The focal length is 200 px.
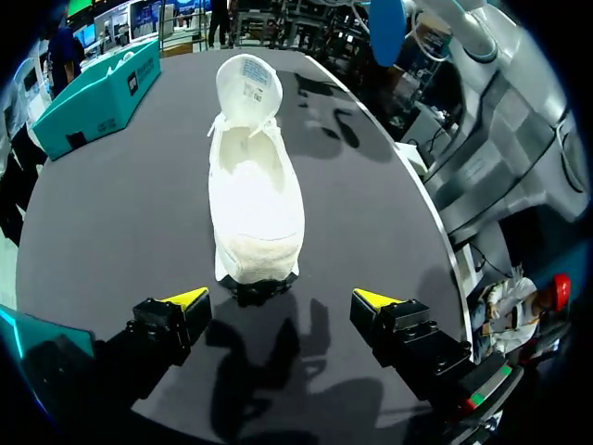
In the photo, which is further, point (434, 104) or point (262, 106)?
point (434, 104)

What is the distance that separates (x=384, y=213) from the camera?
0.987 ft

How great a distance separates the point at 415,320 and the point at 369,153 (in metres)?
0.376

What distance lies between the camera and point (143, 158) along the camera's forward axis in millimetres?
257

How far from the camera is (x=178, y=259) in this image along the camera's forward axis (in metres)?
0.205

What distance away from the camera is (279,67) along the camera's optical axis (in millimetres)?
527

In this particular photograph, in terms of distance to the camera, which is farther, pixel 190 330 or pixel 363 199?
pixel 363 199

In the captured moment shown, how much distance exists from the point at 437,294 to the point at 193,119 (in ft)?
1.851

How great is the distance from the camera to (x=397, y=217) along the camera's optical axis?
30.4 centimetres

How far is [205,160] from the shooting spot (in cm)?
27.7

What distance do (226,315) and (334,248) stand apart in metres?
0.157

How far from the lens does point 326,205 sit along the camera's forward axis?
0.282 meters

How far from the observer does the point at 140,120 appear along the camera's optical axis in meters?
0.299

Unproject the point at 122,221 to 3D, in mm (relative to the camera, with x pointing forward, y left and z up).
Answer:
(205, 236, -1)

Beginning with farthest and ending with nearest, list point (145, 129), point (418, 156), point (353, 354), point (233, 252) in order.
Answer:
point (418, 156) > point (145, 129) > point (353, 354) > point (233, 252)

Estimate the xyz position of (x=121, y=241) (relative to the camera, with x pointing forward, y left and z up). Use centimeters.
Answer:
(19.3, 22.6, -2.8)

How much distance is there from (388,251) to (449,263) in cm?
17.9

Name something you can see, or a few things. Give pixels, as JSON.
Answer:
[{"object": "shoe", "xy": [255, 177]}]
